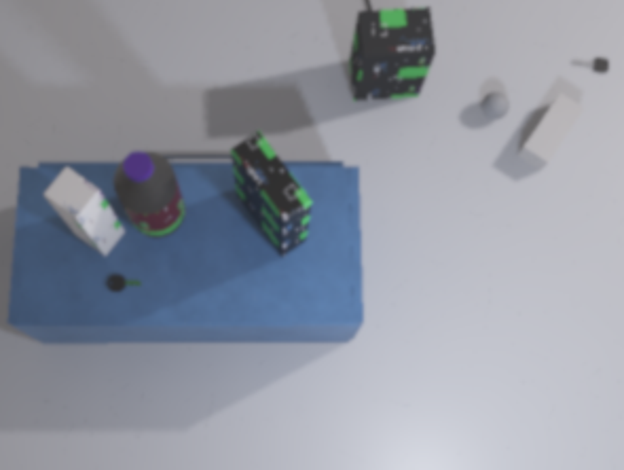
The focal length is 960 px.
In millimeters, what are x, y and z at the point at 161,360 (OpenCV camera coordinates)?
(-203, 169, 1293)

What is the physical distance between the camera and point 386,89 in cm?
136.1

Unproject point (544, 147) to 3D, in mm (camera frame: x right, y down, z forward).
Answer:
(326, -124, 1348)

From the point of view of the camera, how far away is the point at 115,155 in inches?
53.52

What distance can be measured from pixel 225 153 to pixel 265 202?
273 millimetres

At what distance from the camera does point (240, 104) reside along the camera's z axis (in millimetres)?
1385

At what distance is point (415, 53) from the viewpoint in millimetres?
1247

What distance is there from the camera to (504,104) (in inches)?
53.60

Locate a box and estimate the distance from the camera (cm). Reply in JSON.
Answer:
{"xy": [392, 53], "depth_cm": 124.4}

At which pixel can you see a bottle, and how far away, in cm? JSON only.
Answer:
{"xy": [149, 193], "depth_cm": 102.8}

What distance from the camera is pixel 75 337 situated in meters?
1.237

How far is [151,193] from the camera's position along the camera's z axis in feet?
3.378

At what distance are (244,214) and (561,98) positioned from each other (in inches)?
19.92

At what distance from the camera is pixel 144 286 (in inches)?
45.49
